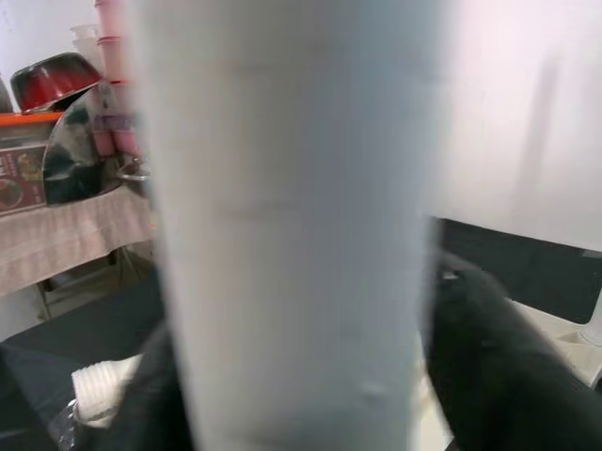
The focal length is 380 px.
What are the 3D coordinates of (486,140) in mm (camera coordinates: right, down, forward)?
(384, -180, 807)

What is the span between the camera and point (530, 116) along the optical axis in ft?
2.468

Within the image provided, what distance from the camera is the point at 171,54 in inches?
2.49

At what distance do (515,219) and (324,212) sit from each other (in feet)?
2.887

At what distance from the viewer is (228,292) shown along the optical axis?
7.1cm

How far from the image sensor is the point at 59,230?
108.8cm

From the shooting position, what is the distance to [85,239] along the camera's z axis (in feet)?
3.748

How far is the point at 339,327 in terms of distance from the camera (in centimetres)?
7.2

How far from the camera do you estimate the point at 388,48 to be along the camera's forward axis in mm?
64

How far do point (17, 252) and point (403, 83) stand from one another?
1.239m

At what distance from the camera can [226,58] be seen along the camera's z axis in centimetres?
6.1

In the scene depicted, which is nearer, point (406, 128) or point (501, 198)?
point (406, 128)

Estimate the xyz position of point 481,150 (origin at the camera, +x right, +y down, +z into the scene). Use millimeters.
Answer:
(378, -160, 819)

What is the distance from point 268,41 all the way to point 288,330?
4.9cm

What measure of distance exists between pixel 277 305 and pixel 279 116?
0.033 meters

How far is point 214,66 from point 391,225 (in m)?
0.041

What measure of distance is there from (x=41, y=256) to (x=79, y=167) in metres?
0.271

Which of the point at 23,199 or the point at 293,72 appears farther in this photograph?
the point at 23,199

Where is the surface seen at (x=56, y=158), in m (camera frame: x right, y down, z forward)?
(-0.695, -0.190, 1.073)

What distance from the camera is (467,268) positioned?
0.084m
